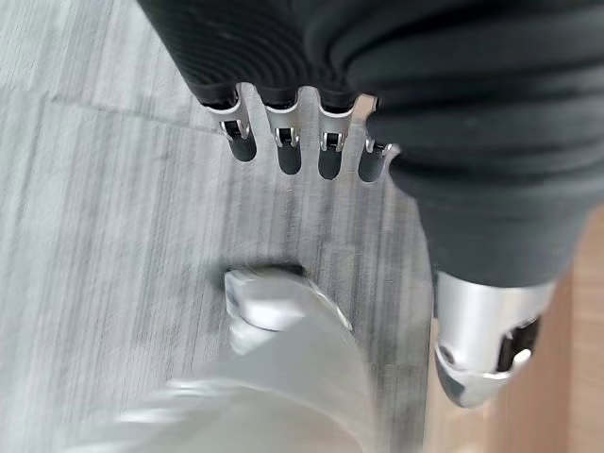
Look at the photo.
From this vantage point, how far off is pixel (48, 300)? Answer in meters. 0.532m
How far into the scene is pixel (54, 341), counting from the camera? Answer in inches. 20.8in
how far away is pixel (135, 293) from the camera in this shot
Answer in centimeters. 56.3cm
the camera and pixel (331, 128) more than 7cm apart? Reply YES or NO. YES
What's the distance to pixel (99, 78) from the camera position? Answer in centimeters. 57.9cm
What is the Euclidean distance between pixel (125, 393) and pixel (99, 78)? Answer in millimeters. 596mm
